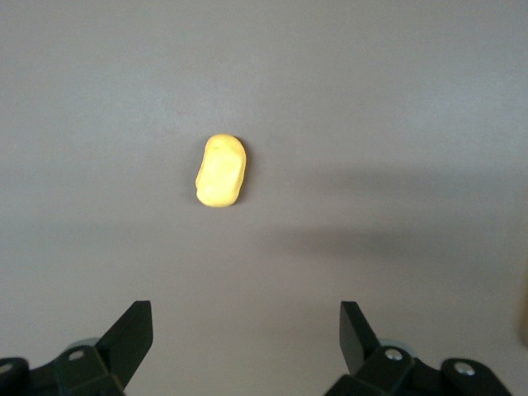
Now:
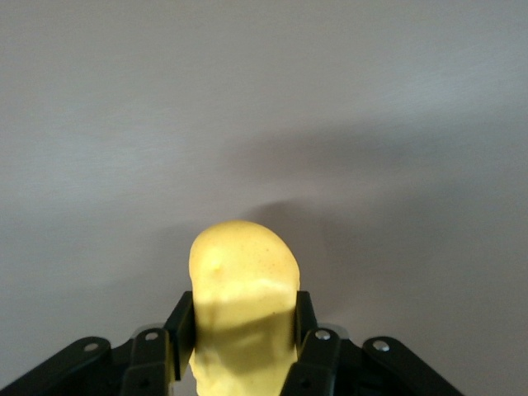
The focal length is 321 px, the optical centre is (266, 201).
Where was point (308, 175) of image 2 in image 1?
[386, 125]
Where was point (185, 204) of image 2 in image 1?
[318, 125]
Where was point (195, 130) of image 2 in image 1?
[334, 88]
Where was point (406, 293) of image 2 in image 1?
[421, 201]
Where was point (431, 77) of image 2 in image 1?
[465, 87]
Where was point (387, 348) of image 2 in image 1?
on the gripper
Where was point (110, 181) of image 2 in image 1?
[283, 104]
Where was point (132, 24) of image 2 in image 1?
[317, 25]
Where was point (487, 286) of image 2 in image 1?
[466, 209]
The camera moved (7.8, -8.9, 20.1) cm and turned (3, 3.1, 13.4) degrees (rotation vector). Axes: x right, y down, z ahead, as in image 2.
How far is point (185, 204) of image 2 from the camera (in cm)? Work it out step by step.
Same point in image 1: (318, 125)
Lens distortion: small
Without the rotation = (318, 125) rotated by (-3, -3.1, -13.4) degrees = (283, 135)
Parallax in x = 283 - 185 = 98 px
Pixels from centre = 283 - 266 = 17 px
Depth = (focal length * move right - pixels from centre * move ahead) / parallax = (321 * 7.8 - 17 * 20.1) / 98 = (2503.8 - 341.7) / 98 = 2162.1 / 98 = 22.1 cm
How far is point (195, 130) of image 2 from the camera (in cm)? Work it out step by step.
Same point in image 1: (334, 88)
Lens distortion: small
Without the rotation = (334, 88) rotated by (-3, -3.1, -13.4) degrees = (290, 97)
Parallax in x = 290 - 195 = 95 px
Pixels from centre = 290 - 266 = 24 px
Depth = (focal length * move right - pixels from centre * move ahead) / parallax = (321 * 7.8 - 24 * 20.1) / 95 = (2503.8 - 482.4) / 95 = 2021.4 / 95 = 21.3 cm
